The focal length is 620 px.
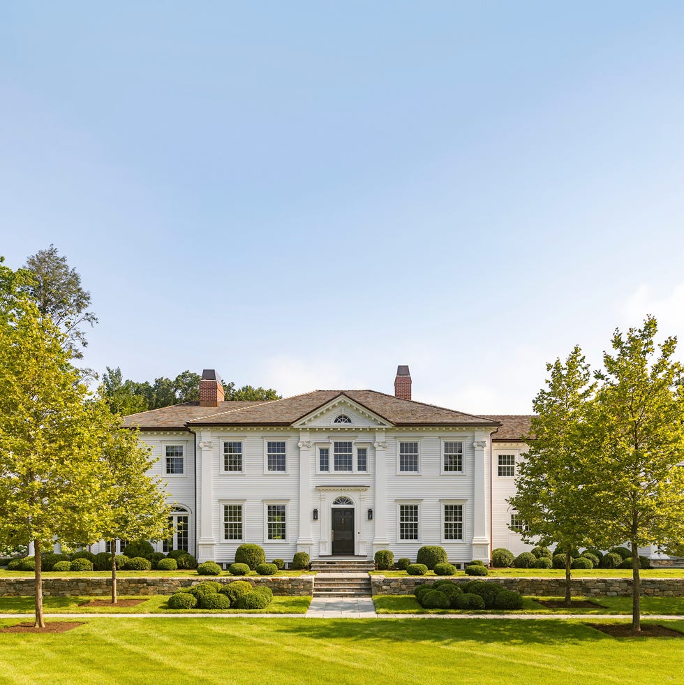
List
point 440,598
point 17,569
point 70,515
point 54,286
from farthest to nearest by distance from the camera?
point 54,286
point 17,569
point 440,598
point 70,515

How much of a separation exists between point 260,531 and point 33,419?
15.5 m

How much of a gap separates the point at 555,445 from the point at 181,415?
21025mm

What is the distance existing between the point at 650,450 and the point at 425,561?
14.4 metres

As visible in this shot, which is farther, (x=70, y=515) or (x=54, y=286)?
(x=54, y=286)

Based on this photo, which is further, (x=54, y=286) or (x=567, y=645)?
(x=54, y=286)

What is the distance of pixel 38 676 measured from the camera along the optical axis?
15234mm

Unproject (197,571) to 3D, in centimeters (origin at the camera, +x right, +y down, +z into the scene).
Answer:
(-692, 1094, 2980)

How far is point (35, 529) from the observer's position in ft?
63.7

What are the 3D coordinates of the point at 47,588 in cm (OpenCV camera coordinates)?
(-1235, 1029, 2611)

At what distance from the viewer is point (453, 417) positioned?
3316 centimetres

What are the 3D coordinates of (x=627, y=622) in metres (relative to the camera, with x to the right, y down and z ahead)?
(9.67, 9.49, 21.14)

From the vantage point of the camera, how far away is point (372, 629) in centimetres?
2006

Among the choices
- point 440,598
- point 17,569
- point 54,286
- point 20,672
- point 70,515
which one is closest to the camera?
point 20,672

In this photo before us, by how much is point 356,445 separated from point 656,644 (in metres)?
17.2

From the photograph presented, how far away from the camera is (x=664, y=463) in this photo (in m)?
19.6

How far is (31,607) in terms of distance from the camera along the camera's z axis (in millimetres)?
23453

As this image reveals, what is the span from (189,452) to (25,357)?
15763mm

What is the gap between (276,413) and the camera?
112ft

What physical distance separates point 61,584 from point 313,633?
12.8 metres

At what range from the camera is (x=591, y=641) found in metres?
18.8

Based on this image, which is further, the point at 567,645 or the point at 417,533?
the point at 417,533

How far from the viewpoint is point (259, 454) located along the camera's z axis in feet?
108
